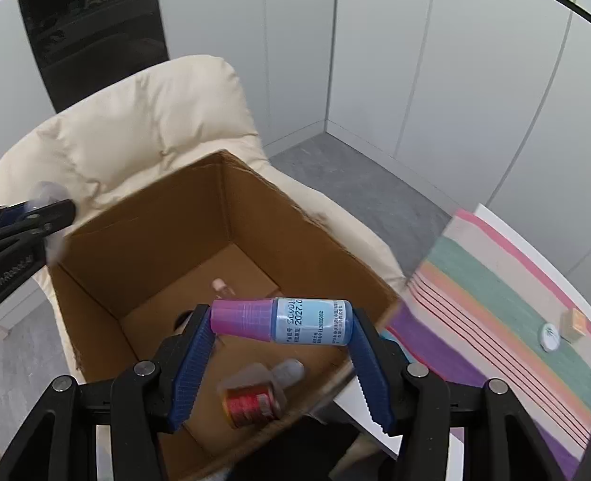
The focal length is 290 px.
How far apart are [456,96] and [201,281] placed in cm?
101.6

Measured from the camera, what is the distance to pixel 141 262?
15.52 inches

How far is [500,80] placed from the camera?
26.29 inches

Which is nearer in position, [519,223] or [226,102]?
[226,102]

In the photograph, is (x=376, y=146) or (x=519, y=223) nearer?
(x=519, y=223)

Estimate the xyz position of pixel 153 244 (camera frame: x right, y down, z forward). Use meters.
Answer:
(-0.207, 0.007, 0.391)

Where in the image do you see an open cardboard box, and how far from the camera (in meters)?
(163, 242), 0.406 meters

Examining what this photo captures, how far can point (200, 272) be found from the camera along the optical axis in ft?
1.63

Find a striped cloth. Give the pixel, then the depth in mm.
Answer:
(513, 299), 441 mm

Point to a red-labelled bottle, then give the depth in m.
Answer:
(253, 401), 0.307 m

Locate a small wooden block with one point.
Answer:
(577, 321)

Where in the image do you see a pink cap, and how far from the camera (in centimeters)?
(243, 319), 11.2 centimeters

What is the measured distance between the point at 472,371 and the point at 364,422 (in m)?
0.20

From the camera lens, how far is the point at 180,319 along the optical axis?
43.4 cm

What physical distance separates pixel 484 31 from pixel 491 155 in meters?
0.45

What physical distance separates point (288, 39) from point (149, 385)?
119.5 centimetres

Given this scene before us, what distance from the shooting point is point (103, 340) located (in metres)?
0.29

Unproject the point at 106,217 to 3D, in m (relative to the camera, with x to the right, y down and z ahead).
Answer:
(-0.230, -0.028, 0.301)

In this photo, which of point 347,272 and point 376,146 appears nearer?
point 347,272

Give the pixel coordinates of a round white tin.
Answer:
(549, 336)

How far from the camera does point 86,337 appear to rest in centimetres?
24.2

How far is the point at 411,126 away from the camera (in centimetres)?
107.3

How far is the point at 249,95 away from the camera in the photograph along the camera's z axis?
3.309 feet
